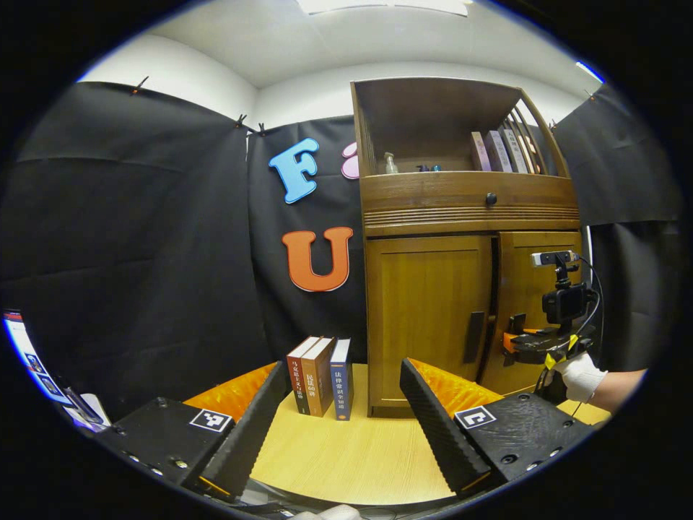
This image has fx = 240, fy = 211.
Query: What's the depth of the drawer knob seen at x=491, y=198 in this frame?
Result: Approximately 0.406 meters.
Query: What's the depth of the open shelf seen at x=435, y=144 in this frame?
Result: Approximately 0.792 meters.
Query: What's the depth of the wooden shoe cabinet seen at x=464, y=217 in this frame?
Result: Approximately 0.439 meters.
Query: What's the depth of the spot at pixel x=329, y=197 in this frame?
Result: Approximately 1.015 meters.
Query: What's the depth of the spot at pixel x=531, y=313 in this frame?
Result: Approximately 0.398 meters.
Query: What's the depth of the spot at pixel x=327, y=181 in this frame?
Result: Approximately 1.014 meters.
